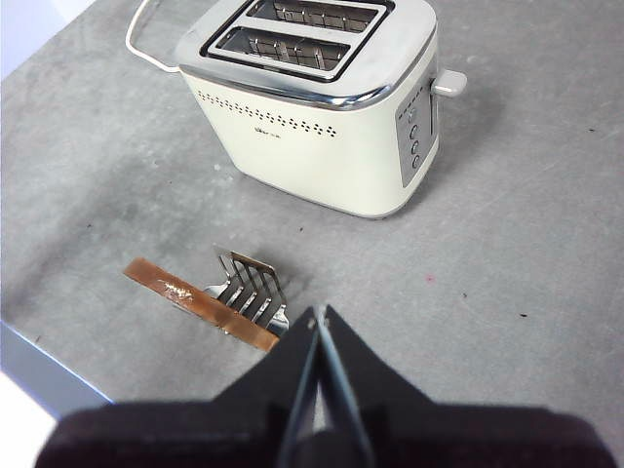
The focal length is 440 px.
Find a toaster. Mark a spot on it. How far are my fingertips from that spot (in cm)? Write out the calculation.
Where the fingertips would meet: at (323, 338), depth ≈ 12.3 cm
Toaster: at (317, 93), depth ≈ 35.8 cm
Ahead = object depth − fingertip depth = 35.8 − 12.3 = 23.5 cm
Right of the fingertips ≈ -0.3 cm
Down from the fingertips ≈ -14.3 cm
Distance = √(ahead² + right² + down²) = √(23.5² + (-0.3)² + (-14.3)²) = 27.5 cm
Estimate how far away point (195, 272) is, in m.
0.511
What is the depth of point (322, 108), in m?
0.361
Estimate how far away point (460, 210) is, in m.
0.477
